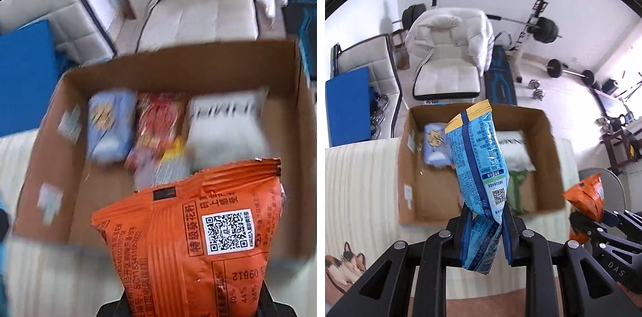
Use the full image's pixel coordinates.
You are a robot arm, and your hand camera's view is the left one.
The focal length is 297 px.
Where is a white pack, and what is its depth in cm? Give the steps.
Pixel: (227, 122)
Opposite edges: (188, 134), (261, 126)
Apparent size = sqrt((261 - 188)^2 + (134 - 126)^2) = 73 px
Real size: about 8.5 cm
Depth = focal length * real size / apparent size = 297 * 8.5 / 73 = 34.6 cm
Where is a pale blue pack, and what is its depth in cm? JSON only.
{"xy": [109, 125], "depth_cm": 38.8}
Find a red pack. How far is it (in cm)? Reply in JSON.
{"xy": [157, 122], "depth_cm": 38.6}
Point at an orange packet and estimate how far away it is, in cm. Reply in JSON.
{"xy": [193, 261], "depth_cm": 9.1}
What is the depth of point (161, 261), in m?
0.092
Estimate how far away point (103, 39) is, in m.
0.887
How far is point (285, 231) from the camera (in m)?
0.332
